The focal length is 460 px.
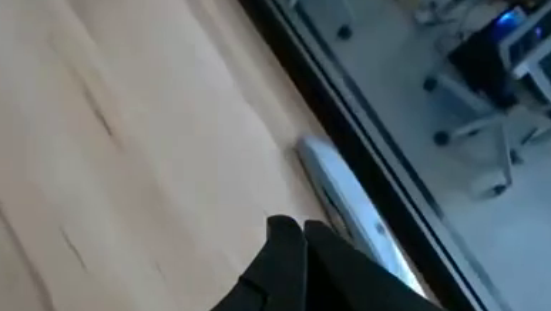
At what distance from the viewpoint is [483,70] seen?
2.493 m

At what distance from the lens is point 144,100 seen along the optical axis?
0.261 metres

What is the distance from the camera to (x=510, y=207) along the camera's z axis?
7.178 ft

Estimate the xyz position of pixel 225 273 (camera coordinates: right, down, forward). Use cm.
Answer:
(-2.6, 6.0, 23.6)

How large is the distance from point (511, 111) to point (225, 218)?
243.8cm

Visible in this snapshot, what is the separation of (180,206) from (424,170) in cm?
180.6

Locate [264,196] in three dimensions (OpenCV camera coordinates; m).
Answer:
(-0.007, 0.025, 0.280)

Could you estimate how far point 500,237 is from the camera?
1.981 meters

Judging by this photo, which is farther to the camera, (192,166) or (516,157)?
(516,157)

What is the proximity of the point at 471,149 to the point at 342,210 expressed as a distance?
7.173 ft

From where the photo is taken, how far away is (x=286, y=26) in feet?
1.168

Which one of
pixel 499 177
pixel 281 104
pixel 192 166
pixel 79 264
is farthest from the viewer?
pixel 499 177

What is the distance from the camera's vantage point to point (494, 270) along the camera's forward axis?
5.993ft

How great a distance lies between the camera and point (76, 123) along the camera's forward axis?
0.750 ft

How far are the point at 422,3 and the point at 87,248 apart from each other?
3.123 m

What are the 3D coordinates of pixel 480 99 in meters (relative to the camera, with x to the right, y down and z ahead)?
(1.075, -0.294, 2.465)

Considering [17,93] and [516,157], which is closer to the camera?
[17,93]

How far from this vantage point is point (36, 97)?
0.222 metres

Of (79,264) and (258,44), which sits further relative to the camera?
(258,44)

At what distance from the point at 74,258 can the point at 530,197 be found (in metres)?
2.570

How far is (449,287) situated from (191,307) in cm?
19.1

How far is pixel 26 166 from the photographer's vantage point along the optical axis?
203 millimetres

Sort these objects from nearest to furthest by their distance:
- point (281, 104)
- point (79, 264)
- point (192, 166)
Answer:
point (79, 264) → point (192, 166) → point (281, 104)
